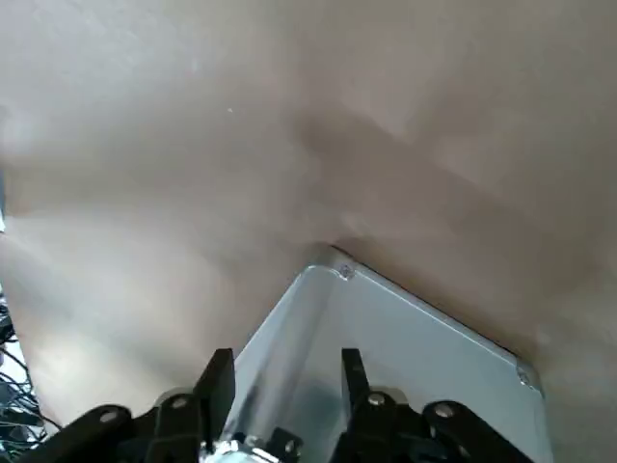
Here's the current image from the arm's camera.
- pixel (509, 163) depth: 16 cm
- range pixel (509, 163) to pixel (129, 328): 37 cm
- Euclidean distance pixel (297, 413) to pixel (600, 190): 16 cm
- dist pixel (296, 317) to pixel (109, 67): 16 cm
- pixel (129, 328) distance to camera: 38 cm
- depth order pixel (109, 67) vs pixel (297, 413) - farther: Pixel (109, 67)
- pixel (522, 31) depth estimate: 13 cm
